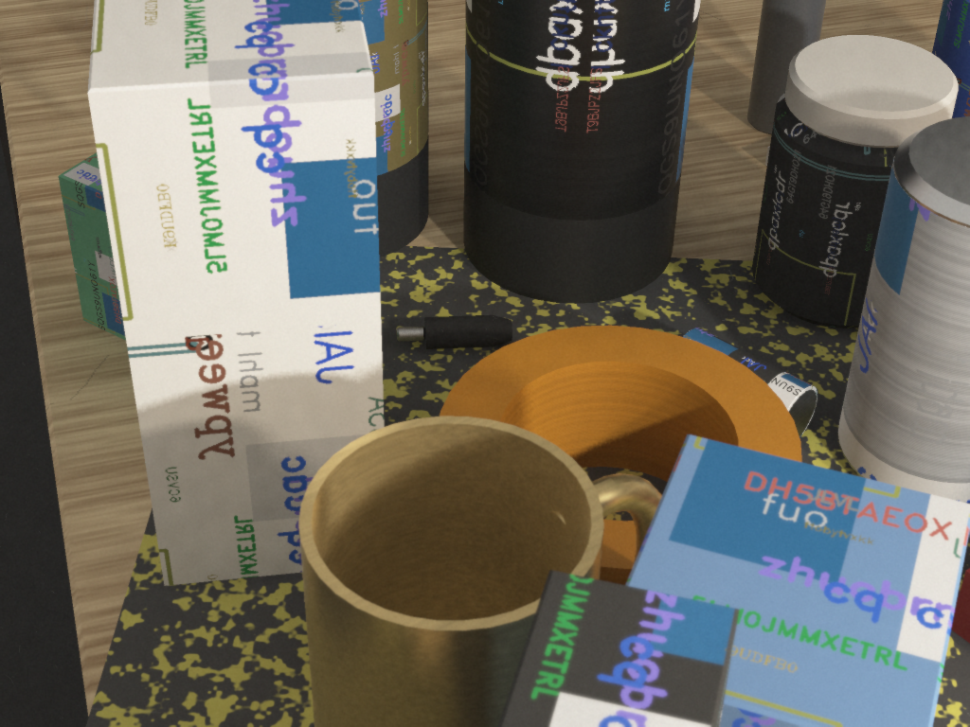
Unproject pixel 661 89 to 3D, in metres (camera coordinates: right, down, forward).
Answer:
(0.065, -0.101, 0.598)

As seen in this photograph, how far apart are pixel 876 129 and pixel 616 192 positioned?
0.327ft

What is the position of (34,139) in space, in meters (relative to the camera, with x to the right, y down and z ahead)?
(-0.205, -0.102, 0.738)

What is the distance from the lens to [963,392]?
52.1 cm

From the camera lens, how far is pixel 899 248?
0.510 meters

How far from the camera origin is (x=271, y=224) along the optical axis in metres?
0.443

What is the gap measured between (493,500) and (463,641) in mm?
72

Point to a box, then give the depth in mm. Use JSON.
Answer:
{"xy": [241, 259], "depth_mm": 449}

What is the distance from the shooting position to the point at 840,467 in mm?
575

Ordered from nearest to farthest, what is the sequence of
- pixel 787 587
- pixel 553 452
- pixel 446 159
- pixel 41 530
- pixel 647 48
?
pixel 787 587, pixel 553 452, pixel 647 48, pixel 446 159, pixel 41 530

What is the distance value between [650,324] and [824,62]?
0.120 metres

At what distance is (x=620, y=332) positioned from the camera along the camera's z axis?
0.555 m

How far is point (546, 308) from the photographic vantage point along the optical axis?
2.116 ft

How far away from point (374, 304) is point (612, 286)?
0.651 ft

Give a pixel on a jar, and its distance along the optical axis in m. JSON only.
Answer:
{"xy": [839, 168], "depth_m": 0.588}

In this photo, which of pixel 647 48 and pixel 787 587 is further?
pixel 647 48

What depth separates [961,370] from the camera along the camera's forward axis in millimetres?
516

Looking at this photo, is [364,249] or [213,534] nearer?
[364,249]

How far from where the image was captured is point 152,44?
42.9cm
